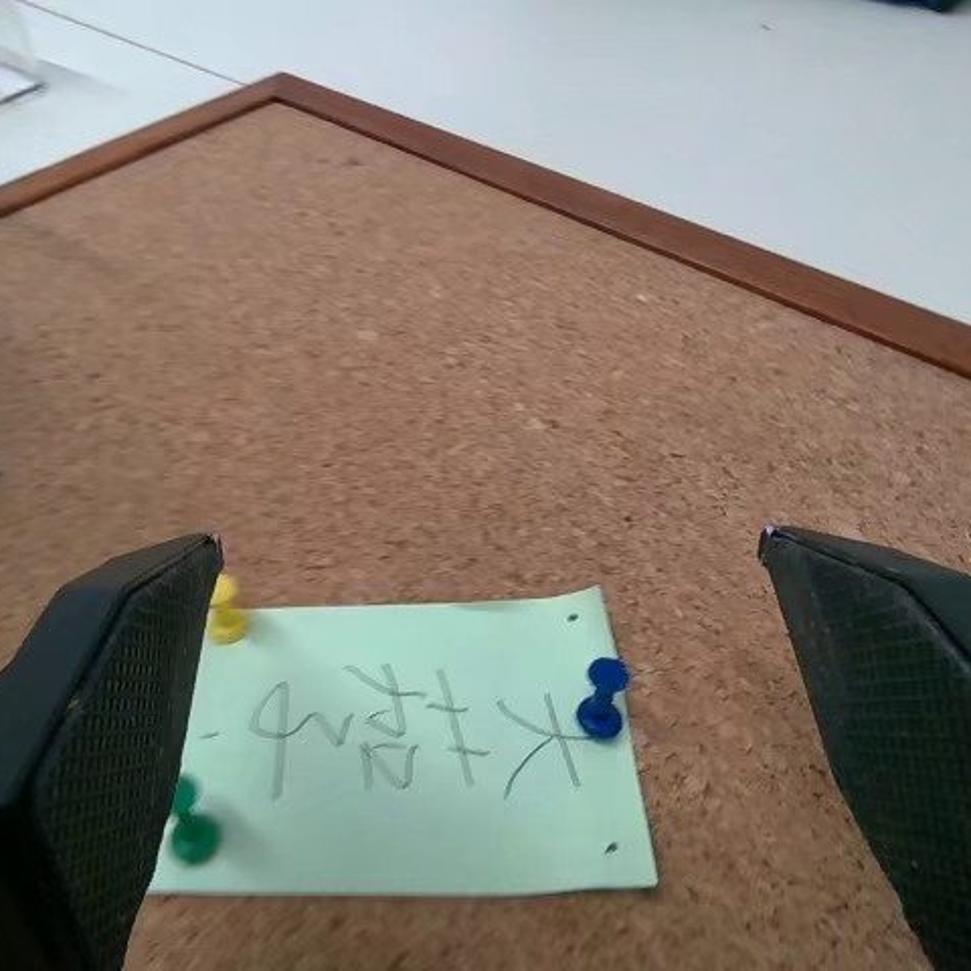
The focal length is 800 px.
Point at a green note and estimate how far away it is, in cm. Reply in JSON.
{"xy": [379, 749], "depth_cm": 13.4}
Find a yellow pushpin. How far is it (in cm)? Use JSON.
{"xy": [227, 622], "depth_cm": 15.0}
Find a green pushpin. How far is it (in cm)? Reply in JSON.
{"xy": [195, 834], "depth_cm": 12.4}
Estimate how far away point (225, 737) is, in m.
0.138
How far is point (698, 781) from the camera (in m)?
0.128
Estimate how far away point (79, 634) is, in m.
0.071
